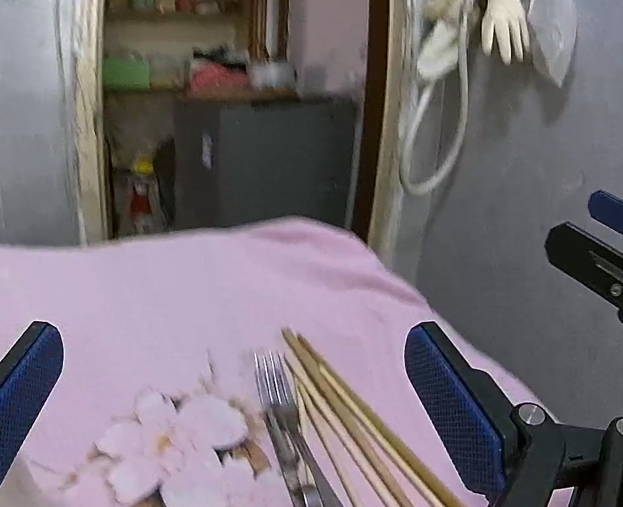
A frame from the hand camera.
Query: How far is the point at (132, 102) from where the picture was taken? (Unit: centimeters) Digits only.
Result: 176.0
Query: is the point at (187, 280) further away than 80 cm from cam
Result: No
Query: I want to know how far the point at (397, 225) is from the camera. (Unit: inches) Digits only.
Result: 41.7
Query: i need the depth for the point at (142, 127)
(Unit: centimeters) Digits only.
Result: 183.6
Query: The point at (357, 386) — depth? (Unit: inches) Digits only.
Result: 12.1
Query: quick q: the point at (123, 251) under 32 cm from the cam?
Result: No
